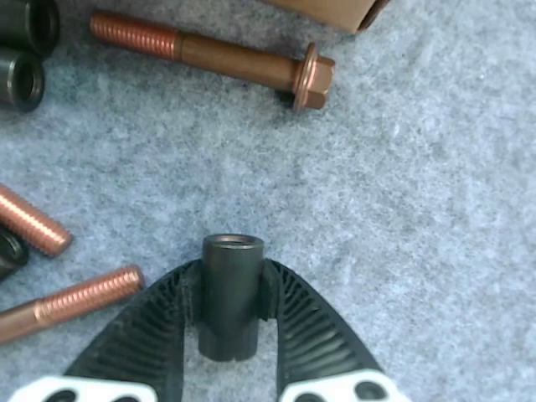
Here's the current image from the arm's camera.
Prompt: Let me know the depth of the sleeve near (232,252). Measure in metres. Leave out the unit.
Response: 0.111

Prompt: Judging by the image, how wide do you think the sleeve near (232,252) is (metres)? Leave out the unit.
Response: 0.017

Prompt: Check the length of the sleeve near (232,252). Measure in metres. Leave out the unit.
Response: 0.041

